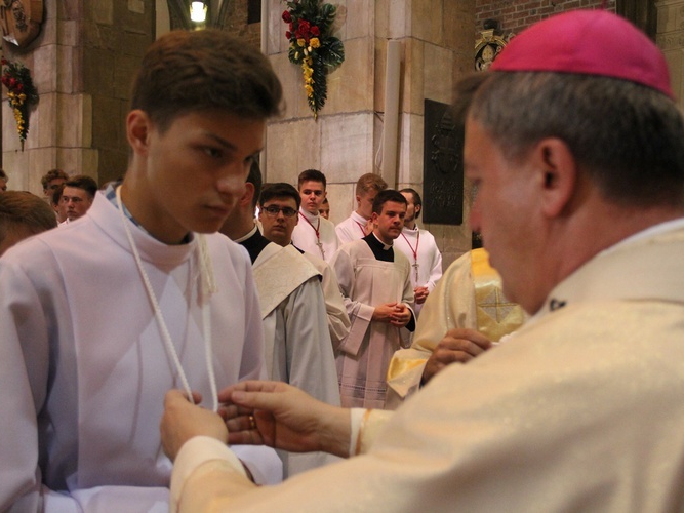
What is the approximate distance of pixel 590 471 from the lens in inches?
32.5

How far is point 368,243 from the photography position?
540 cm

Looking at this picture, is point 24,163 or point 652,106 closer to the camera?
point 652,106

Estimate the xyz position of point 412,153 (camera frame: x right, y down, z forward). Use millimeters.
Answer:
(627, -914, 6546)

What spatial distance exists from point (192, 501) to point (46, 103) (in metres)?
9.02

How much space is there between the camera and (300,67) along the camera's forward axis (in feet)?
22.3

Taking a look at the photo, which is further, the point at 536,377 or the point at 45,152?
the point at 45,152

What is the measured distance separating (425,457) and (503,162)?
43 centimetres

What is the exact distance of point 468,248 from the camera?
728cm

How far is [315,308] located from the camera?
3.06 m

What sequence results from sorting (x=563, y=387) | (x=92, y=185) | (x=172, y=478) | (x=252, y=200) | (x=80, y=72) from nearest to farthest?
(x=563, y=387)
(x=172, y=478)
(x=252, y=200)
(x=92, y=185)
(x=80, y=72)

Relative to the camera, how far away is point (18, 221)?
10.9ft

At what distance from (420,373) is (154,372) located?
1191 millimetres

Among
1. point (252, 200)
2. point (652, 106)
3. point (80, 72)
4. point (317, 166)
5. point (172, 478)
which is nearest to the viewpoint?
point (652, 106)

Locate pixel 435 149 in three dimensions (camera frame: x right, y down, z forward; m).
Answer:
(0.85, -0.97, 6.70)

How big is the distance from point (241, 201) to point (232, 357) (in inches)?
53.7

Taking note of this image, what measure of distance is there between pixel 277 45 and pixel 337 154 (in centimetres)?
125

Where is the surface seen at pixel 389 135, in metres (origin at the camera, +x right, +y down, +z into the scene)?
(0.41, -1.05, 6.42)

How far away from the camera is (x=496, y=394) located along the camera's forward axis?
0.87 m

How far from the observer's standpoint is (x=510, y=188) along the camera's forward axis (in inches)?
41.1

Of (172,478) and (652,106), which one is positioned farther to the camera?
(172,478)

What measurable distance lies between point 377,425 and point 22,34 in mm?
9361

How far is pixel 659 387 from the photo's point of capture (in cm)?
83
